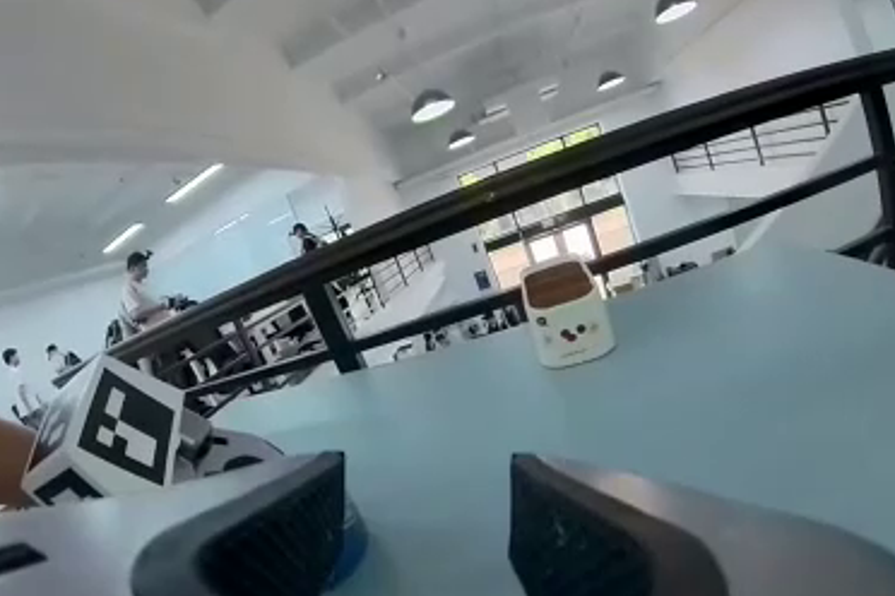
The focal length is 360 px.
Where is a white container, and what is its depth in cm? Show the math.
Position in the image: (564, 313)
Opposite edges: (526, 321), (605, 300)
Apparent size = √((605 - 526)² + (321 - 300)²) = 82 px
Physical size ≈ 10.2 cm
Distance = focal length · physical size / apparent size = 360 · 10.2 / 82 = 44.8 cm
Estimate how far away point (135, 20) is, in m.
2.23
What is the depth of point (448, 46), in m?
4.83
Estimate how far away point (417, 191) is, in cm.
641.5
